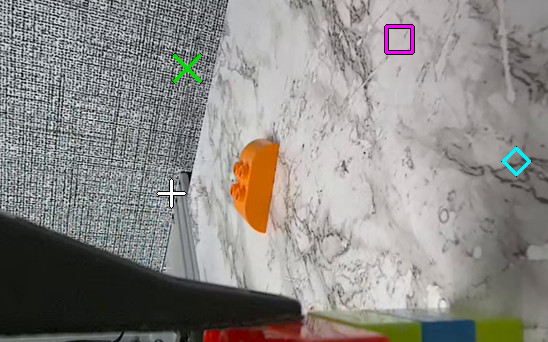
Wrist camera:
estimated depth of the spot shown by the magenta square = 20.7cm
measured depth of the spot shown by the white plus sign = 75.4cm
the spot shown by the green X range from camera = 65.3cm
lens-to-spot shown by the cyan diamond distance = 13.7cm
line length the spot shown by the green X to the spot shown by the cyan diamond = 56.5cm
